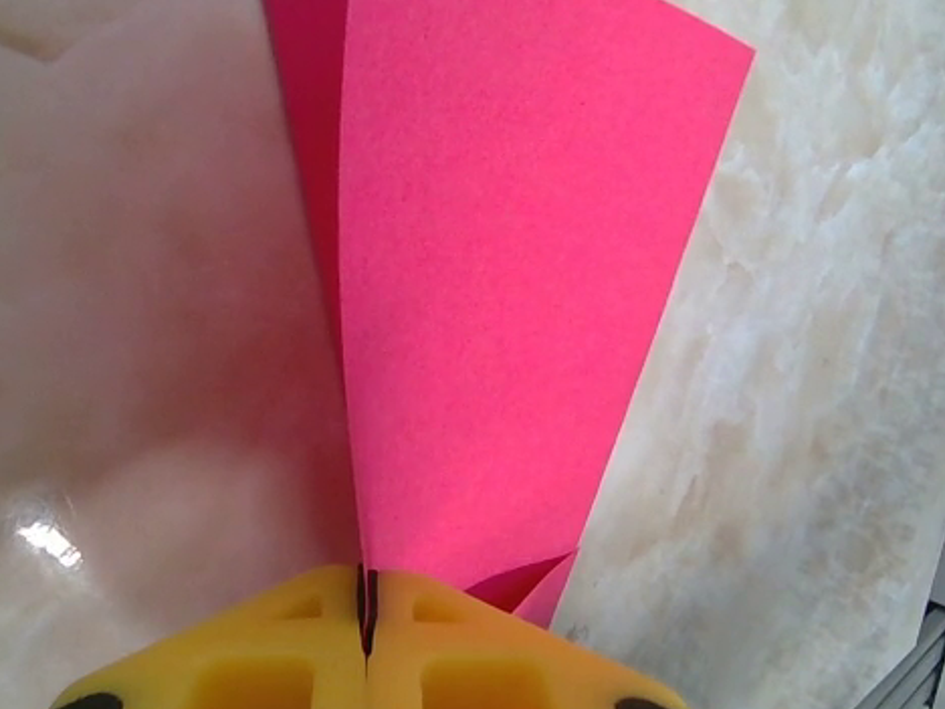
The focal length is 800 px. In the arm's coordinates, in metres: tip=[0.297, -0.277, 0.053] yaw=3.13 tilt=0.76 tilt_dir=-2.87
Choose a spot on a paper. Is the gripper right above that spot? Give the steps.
Paper: pixel (517, 275)
Going straight down, the gripper lands at: (196, 496)
Gap right in the image ≈ 0.063 m
Gap up in the image ≈ 0.028 m
Image right, in the arm's axes = (cos(yaw), sin(yaw)) = (cos(3.13), sin(3.13)) = (-1.000, 0.012)
Image up, in the arm's axes = (-sin(yaw), cos(yaw)) = (-0.012, -1.000)
Move = gap right * image right + gap up * image up = 0.063 * (-1.000, 0.012) + 0.028 * (-0.012, -1.000) = (-0.063, -0.027) m
Goal = tip + move = (0.297, -0.277) + (-0.063, -0.027) = (0.234, -0.304) m
Distance to move = sqrt((-0.063)^2 + (-0.027)^2) = 0.069 m
Lined up (within 0.02 m)? 0.069 >= 0.02, so no
